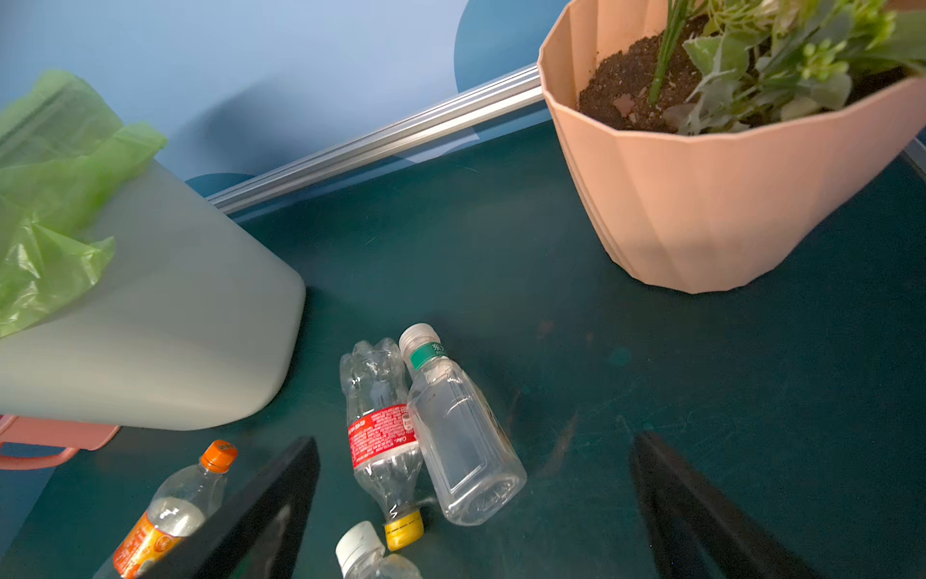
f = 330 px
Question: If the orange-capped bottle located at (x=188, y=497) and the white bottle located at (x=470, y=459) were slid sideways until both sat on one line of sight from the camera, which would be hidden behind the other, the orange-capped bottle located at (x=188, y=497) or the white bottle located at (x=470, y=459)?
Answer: the orange-capped bottle

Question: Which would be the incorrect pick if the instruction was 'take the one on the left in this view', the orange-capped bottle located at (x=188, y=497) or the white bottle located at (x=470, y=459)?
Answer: the white bottle

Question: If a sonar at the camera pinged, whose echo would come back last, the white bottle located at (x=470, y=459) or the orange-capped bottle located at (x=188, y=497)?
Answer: the orange-capped bottle

